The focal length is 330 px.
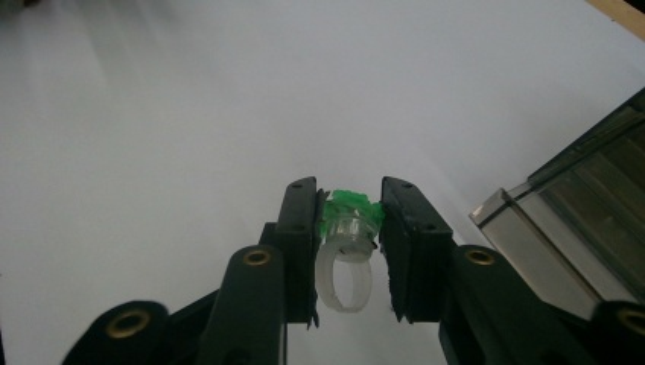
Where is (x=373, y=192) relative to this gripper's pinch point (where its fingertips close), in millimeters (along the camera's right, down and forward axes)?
(21, -1, 81)

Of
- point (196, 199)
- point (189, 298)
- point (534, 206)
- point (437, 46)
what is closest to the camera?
point (189, 298)

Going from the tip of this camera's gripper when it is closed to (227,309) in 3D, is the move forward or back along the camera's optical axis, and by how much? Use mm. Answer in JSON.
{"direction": "back", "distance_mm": 59}

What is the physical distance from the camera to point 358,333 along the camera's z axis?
0.154 m

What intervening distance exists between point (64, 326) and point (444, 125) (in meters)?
0.236

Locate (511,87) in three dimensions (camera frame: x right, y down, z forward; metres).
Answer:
(0.146, -0.073, 0.253)

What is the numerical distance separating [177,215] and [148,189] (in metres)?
0.023

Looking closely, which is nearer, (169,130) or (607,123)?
(607,123)

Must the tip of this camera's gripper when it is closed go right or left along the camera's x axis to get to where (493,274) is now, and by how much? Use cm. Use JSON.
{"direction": "right", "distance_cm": 2.3}

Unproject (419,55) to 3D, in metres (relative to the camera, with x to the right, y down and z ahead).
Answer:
(0.077, -0.100, 0.260)

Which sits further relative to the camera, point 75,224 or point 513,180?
point 513,180

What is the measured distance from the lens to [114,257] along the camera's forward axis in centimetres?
16.0

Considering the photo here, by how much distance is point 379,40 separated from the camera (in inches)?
10.44

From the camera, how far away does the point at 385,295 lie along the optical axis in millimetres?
164

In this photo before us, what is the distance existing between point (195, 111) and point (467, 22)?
0.245m

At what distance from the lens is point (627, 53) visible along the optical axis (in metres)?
0.292

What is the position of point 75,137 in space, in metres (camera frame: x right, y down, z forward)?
(-0.143, -0.026, 0.190)

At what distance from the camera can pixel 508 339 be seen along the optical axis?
0.047 metres

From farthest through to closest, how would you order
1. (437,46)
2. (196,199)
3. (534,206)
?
(437,46)
(534,206)
(196,199)

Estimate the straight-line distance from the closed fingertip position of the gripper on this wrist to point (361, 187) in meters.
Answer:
0.083

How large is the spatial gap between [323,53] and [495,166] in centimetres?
14.6

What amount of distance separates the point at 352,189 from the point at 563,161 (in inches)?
4.67

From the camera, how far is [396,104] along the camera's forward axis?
231 millimetres

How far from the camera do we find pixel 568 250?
0.614ft

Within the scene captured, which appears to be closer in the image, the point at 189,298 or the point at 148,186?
the point at 189,298

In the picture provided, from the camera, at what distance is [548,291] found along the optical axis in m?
0.174
